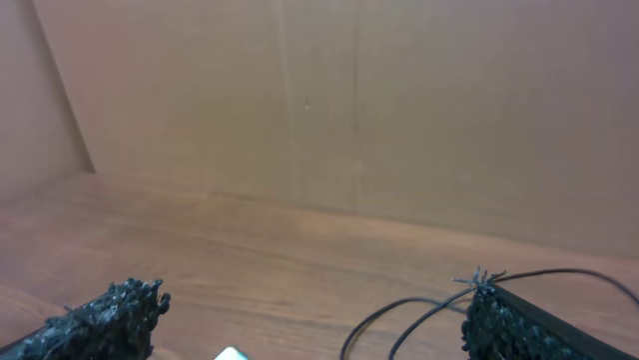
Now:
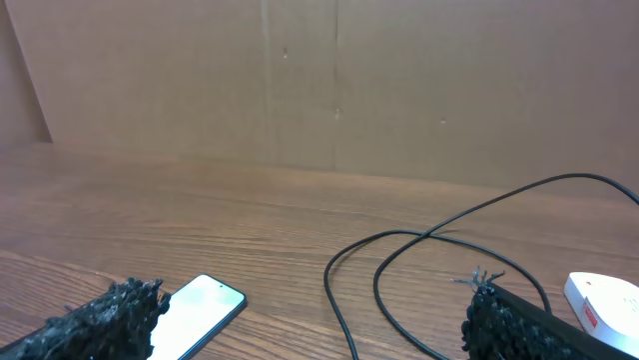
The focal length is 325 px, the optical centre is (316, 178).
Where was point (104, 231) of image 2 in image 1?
hidden
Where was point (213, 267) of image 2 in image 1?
[239, 337]
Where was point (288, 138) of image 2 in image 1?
[310, 182]
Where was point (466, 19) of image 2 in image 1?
[490, 79]
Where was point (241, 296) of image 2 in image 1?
out of view
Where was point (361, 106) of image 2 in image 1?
[382, 157]
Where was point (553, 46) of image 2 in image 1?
[584, 108]
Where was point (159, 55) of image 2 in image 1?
[187, 102]
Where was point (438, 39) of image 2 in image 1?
[461, 97]
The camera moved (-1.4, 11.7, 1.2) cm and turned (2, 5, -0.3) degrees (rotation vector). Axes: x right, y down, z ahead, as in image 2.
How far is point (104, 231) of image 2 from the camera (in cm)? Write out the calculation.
In image 1: hidden, so can't triangulate
Depth by eye ≈ 48.3 cm
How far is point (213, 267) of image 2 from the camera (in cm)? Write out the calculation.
In image 1: (239, 337)
Lens distortion: small
Without the rotation = (239, 337) rotated by (-2, -5, 0.3) degrees = (206, 355)
Parallax in y = 355 − 267 = 88 px
Pixels from centre = 355 − 178 = 177 px
Depth = (focal length × move down − pixels from centre × move ahead) ÷ parallax = (325 × 11.7 − 177 × 1.2) ÷ 88 = (3802.5 − 212.4) ÷ 88 = 3590.1 ÷ 88 = 40.8 cm
